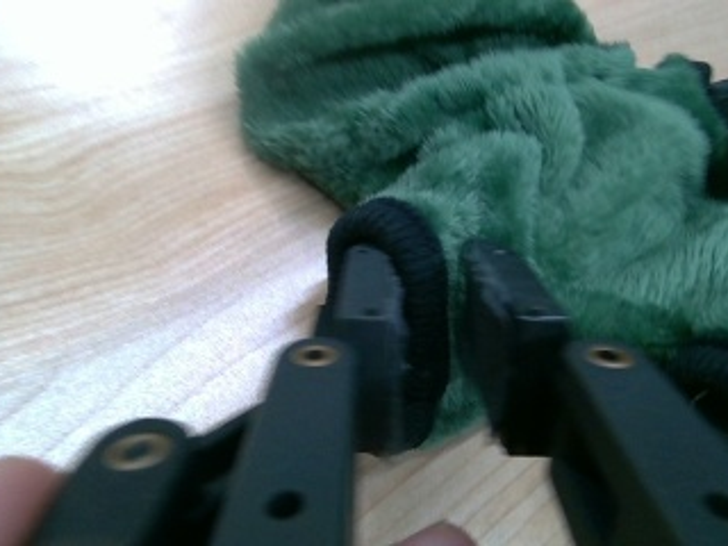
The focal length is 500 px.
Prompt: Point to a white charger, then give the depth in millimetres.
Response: White charger not visible

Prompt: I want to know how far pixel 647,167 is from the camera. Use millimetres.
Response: 126 mm

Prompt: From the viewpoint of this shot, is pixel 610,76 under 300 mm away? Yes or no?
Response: Yes

